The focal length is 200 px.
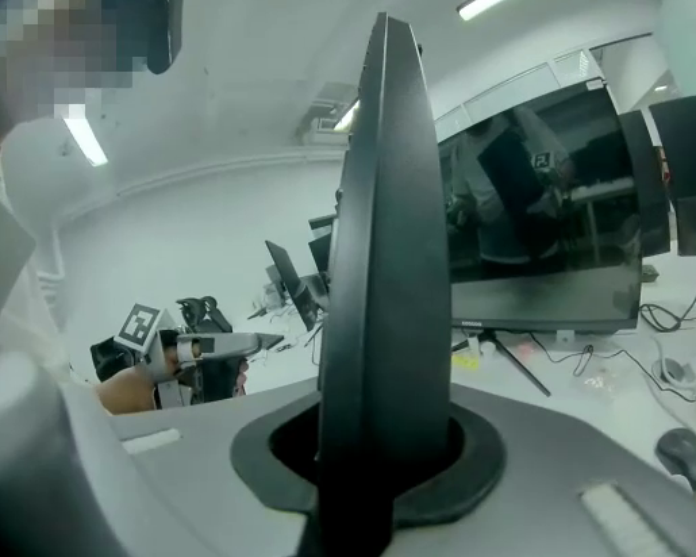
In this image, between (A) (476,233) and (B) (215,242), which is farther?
(B) (215,242)

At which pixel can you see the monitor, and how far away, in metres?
[550, 216], 0.202 metres

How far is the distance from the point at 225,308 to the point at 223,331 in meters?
1.127

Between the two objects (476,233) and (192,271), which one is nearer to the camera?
(476,233)

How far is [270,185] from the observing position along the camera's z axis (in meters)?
3.291

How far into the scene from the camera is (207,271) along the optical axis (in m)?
2.692

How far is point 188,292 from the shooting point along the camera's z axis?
8.248 feet

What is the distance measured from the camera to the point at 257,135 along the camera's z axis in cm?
303.1

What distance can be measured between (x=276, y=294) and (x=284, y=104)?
2.913 meters

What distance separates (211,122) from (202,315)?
2.895 m

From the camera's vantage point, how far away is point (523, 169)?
207 mm

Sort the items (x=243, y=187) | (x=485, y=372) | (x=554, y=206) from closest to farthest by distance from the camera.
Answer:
(x=554, y=206), (x=485, y=372), (x=243, y=187)

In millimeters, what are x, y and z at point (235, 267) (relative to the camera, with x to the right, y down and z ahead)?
(-1689, -162, 2915)

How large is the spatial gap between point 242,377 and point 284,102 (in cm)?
371.8

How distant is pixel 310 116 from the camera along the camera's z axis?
3.105 meters

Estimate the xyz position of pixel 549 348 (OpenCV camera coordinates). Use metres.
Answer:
(0.429, 0.158, 0.309)

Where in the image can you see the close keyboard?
(380, 257)

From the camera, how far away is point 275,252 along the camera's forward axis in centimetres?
76.5

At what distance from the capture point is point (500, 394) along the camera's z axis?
11.61 inches
